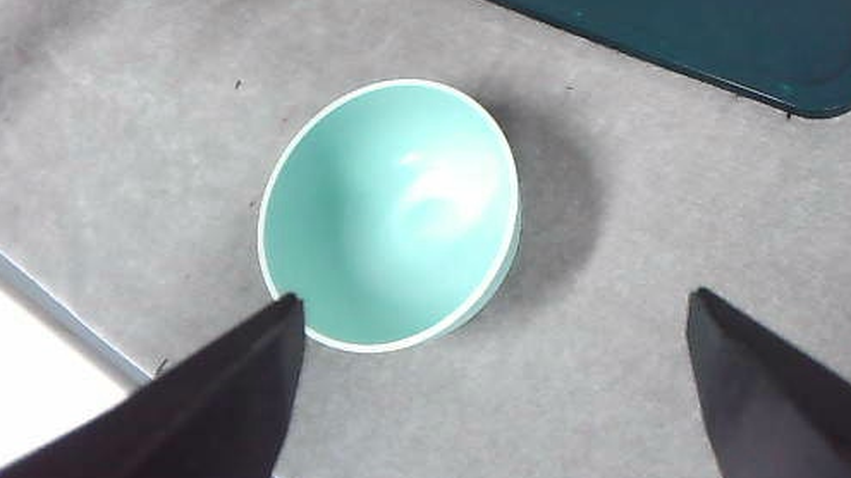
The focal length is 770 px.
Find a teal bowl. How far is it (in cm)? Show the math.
Location: (391, 200)
Endpoints: (388, 81), (388, 349)
Size in pixels = 349 - 81 = 268 px
Real size: about 12.6 cm
Depth = focal length * real size / size in pixels = 770 * 12.6 / 268 = 36.2 cm
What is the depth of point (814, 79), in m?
0.35
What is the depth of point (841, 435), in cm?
7.9
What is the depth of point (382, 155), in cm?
39.6
